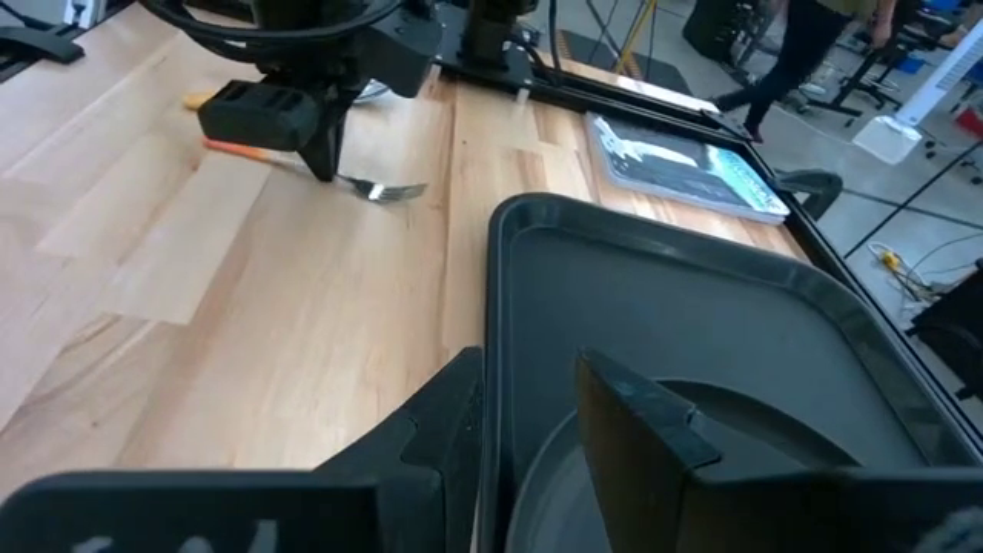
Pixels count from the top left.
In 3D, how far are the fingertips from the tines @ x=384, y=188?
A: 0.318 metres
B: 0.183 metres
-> A
